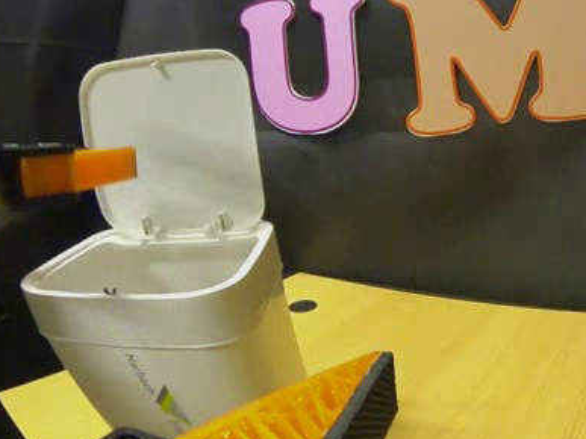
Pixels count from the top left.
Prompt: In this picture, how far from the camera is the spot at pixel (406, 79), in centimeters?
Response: 79.8

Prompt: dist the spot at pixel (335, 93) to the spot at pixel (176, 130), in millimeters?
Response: 492

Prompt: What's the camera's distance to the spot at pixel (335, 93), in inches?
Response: 35.1

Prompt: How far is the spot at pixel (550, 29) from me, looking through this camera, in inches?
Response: 24.5

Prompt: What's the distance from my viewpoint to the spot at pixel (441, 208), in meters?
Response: 0.824

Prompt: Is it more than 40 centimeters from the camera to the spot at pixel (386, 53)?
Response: yes

